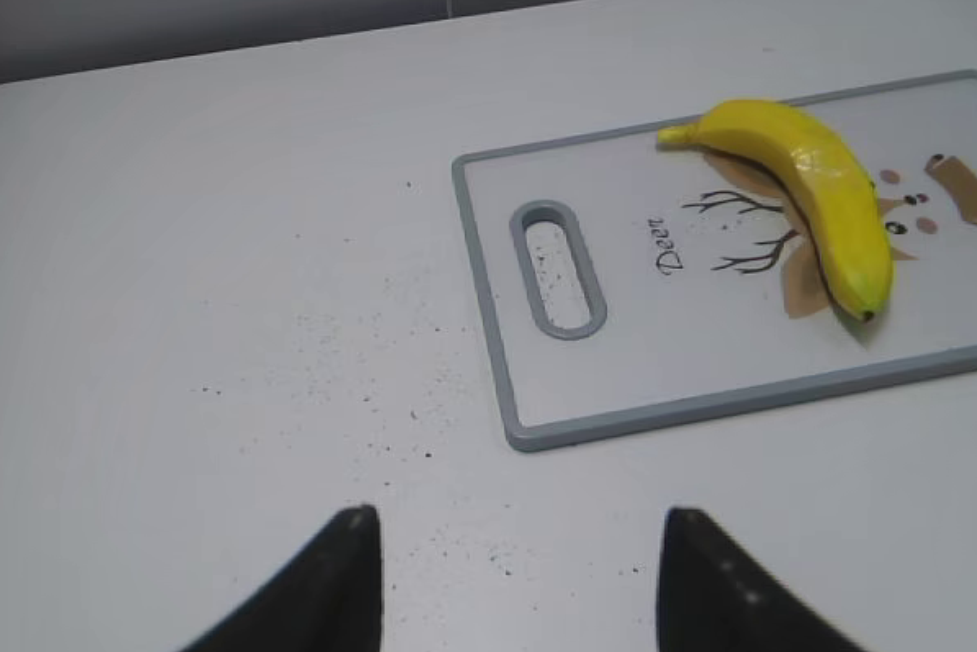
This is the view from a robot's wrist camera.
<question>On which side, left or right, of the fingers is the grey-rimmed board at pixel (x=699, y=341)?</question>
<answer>right</answer>
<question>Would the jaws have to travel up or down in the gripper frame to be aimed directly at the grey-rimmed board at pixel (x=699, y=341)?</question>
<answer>down</answer>
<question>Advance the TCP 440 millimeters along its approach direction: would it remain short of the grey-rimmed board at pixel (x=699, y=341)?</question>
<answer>no</answer>
